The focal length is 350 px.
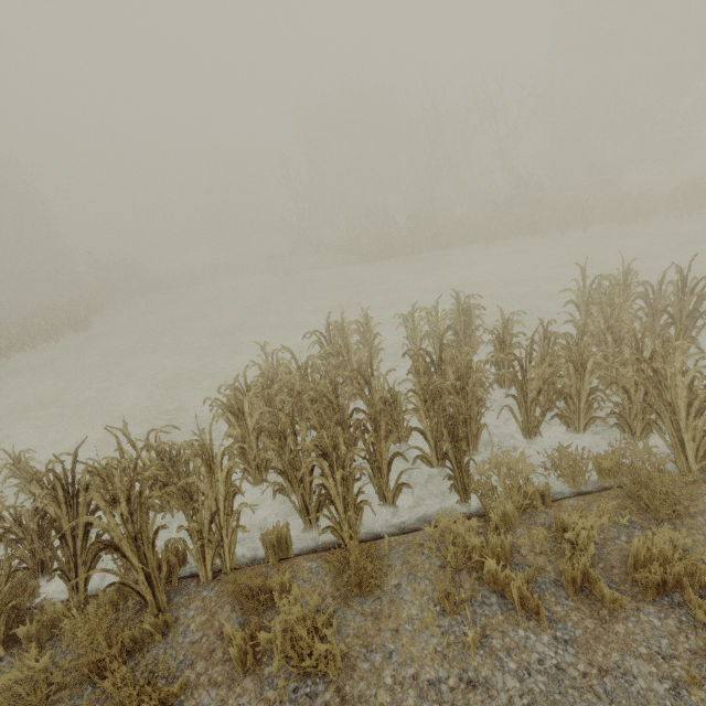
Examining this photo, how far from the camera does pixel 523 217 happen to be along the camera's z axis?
22.7m

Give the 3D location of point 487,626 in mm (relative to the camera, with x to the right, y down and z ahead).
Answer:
(1178, 2399, 3102)

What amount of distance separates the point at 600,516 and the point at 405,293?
13670mm

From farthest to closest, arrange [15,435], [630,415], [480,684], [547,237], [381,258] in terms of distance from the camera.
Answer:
1. [381,258]
2. [547,237]
3. [15,435]
4. [630,415]
5. [480,684]

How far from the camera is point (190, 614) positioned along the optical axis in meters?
3.74

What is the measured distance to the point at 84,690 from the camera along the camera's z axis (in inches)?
128

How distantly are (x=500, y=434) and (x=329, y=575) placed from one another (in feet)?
12.3

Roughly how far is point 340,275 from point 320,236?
46.2 ft

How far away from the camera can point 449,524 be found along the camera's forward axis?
3.60m

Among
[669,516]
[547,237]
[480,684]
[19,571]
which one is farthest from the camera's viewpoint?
[547,237]

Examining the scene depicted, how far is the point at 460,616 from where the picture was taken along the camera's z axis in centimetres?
321

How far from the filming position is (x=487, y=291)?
570 inches

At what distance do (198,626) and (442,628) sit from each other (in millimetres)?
2452

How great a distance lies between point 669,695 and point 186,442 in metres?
5.64

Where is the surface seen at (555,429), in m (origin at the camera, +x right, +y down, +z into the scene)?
(3.39, 1.28, 5.91)

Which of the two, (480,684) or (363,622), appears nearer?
(480,684)

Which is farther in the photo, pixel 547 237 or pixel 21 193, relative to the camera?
pixel 21 193

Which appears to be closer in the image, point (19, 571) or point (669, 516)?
point (669, 516)

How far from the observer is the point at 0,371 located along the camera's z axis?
58.5 feet

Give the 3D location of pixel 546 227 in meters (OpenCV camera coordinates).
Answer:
(12.09, -7.82, 22.05)

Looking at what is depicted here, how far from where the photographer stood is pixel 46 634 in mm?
3811

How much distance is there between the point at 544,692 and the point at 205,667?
9.38 feet
